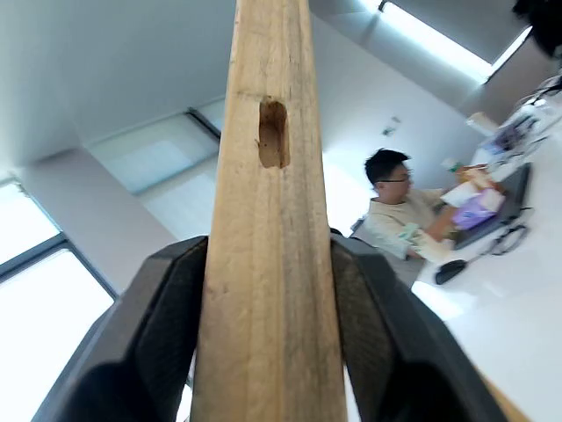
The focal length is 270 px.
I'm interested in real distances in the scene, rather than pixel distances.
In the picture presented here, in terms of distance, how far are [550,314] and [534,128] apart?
1.020m

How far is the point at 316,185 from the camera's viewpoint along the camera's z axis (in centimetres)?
8.9

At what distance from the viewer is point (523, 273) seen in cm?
54.0

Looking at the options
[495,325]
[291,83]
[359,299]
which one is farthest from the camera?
[495,325]

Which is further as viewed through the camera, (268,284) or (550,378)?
(550,378)

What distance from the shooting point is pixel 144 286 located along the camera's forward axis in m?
0.063

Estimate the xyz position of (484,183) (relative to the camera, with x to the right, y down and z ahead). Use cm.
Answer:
(68.6, -13.9, 87.0)

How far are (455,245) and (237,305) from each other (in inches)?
40.42

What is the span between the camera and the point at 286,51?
0.111 meters

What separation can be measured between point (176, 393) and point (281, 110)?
3.76 inches

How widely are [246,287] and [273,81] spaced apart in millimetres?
79

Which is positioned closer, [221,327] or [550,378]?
[221,327]

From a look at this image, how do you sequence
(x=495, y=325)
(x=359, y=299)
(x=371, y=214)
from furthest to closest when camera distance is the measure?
(x=371, y=214) → (x=495, y=325) → (x=359, y=299)

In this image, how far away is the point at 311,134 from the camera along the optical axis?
96 mm

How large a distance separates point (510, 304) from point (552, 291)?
0.078 metres

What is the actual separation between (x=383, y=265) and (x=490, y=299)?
26.93 inches

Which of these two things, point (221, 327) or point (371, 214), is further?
point (371, 214)

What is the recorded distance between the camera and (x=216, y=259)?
0.251 ft

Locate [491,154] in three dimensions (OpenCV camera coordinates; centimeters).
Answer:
(105.5, -34.7, 129.2)

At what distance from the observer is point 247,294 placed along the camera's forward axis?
7.3 cm

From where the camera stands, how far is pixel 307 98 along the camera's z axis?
0.337ft

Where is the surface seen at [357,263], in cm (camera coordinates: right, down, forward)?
(2.2, 1.0, 6.9)

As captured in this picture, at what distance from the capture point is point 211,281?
0.075 m
